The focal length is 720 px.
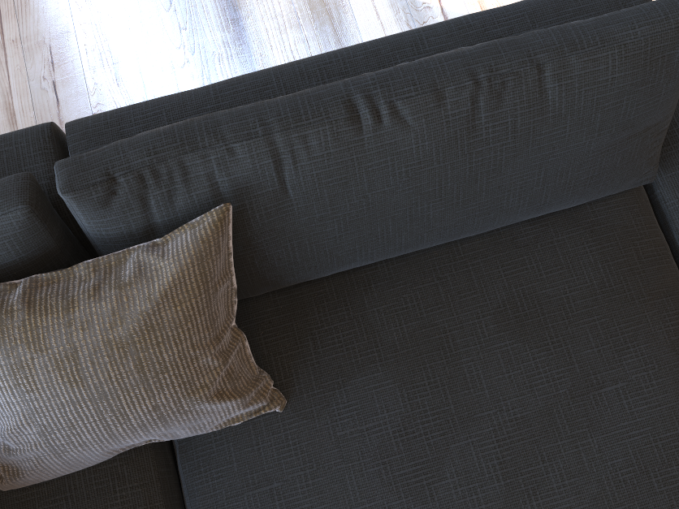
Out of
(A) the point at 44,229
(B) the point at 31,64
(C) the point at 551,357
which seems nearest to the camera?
(A) the point at 44,229

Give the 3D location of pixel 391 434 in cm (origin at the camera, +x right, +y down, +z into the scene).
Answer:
(8, 30, 117)

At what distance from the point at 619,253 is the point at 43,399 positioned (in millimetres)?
968

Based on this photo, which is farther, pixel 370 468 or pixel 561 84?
pixel 370 468

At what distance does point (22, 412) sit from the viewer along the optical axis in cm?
102

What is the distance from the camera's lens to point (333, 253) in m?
1.17

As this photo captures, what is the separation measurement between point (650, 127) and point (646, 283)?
0.27 metres

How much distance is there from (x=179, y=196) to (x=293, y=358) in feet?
1.18

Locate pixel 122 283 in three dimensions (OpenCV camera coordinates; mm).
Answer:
(-300, 41, 992)

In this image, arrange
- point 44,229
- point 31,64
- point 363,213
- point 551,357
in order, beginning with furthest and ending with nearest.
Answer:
point 31,64 → point 551,357 → point 363,213 → point 44,229

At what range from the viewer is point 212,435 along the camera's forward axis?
1.20m

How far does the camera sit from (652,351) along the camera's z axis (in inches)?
47.5

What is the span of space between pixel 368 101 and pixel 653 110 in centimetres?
46

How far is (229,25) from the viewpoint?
73.8 inches

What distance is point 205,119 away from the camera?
3.36ft

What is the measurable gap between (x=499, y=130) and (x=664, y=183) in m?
0.45

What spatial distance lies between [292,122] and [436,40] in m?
0.31

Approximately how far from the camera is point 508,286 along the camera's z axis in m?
1.25

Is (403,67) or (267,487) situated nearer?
(403,67)

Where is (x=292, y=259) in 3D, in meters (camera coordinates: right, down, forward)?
(-0.07, 0.01, 1.15)

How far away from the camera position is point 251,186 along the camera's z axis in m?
1.04

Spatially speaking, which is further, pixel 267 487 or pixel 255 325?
pixel 255 325

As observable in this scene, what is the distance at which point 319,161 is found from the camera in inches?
40.8
